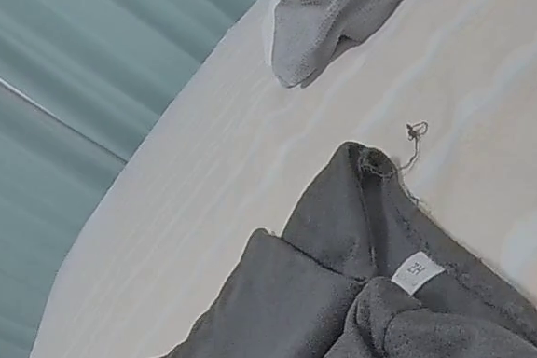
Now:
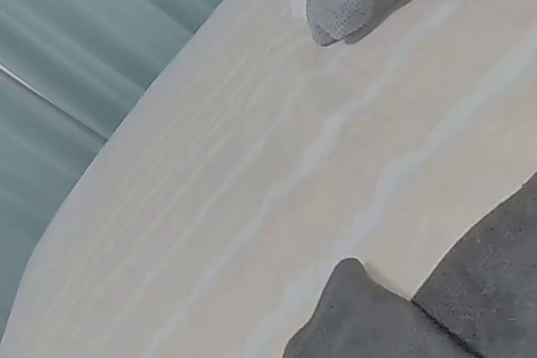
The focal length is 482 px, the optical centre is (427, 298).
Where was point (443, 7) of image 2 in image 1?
[358, 61]
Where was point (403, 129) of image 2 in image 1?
[318, 154]
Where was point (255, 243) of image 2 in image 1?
[230, 237]
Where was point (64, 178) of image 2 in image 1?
[88, 200]
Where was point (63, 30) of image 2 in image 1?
[83, 63]
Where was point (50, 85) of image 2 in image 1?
[73, 114]
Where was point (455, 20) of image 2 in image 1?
[361, 72]
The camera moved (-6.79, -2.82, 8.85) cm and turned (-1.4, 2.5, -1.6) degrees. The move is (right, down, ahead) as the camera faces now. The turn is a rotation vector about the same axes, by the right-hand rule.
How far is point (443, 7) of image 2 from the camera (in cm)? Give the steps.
In image 1: (358, 61)
Lens distortion: too large to triangulate
Depth ≈ 23.2 cm
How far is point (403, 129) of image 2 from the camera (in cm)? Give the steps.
In image 1: (318, 154)
Lens distortion: small
Corrected for the turn = (318, 154) rotated by (1.4, -2.5, 1.6) degrees = (299, 136)
Disparity in x = 299 − 403 = -104 px
Pixels from centre = 299 − 427 = -128 px
Depth = (focal length × move right − pixels from centre × move ahead) / disparity = (482 × (-6.79) − (-128) × 8.85) / (-104) = (-3272.78 − (-1132.8)) / (-104) = -2139.98 / (-104) = 20.6 cm
